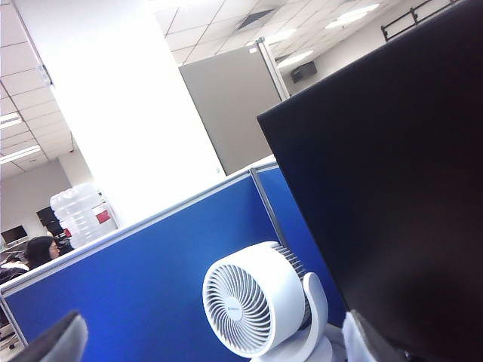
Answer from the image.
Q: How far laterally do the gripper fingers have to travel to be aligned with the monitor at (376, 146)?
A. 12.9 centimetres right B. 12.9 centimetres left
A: A
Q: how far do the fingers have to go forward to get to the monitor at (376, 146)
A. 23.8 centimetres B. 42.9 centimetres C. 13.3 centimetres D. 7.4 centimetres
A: A
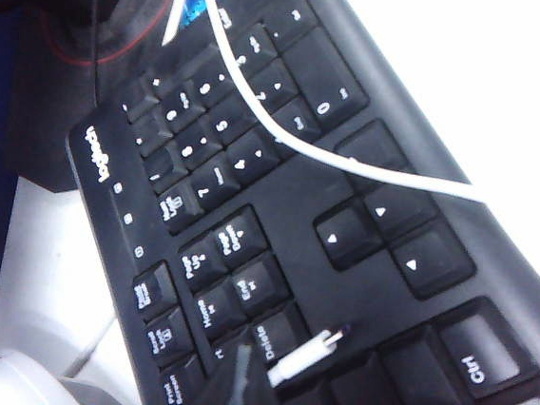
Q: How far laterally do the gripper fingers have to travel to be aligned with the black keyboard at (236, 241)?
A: 1.0 centimetres left
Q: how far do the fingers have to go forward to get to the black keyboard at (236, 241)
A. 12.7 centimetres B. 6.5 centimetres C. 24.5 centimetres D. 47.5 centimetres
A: B
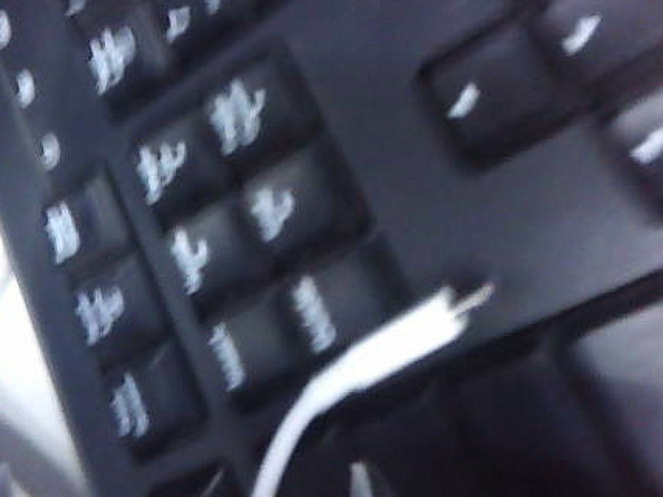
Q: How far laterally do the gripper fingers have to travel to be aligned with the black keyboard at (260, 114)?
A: 1.2 centimetres right
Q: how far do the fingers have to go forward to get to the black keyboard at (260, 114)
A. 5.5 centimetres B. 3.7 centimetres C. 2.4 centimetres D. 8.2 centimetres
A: A
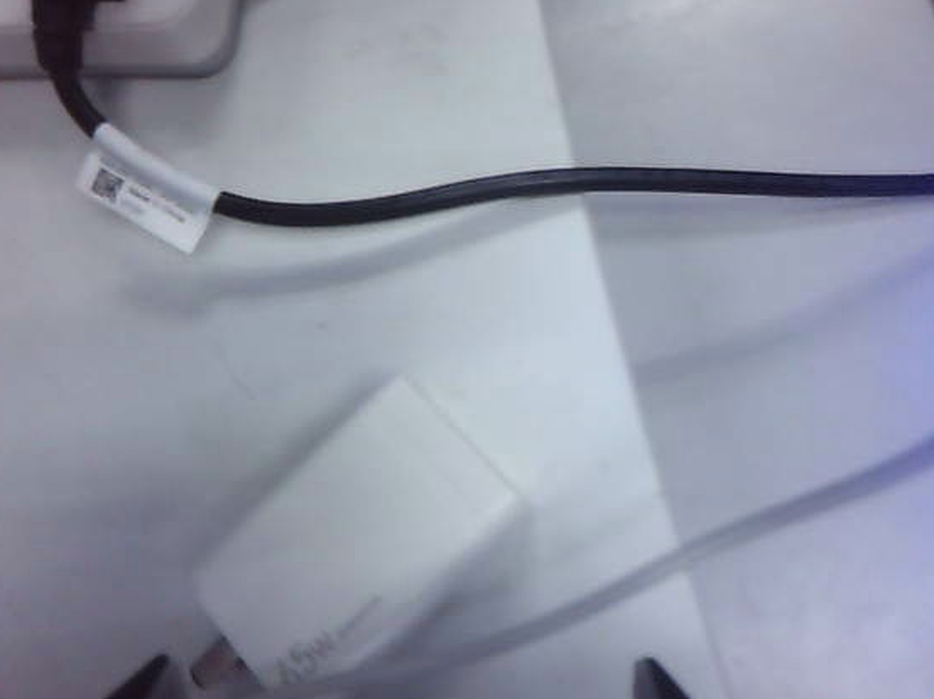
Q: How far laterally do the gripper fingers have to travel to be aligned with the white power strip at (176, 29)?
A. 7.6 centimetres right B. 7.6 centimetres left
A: B
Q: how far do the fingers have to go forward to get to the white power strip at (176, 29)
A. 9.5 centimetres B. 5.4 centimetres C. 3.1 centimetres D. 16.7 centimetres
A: D
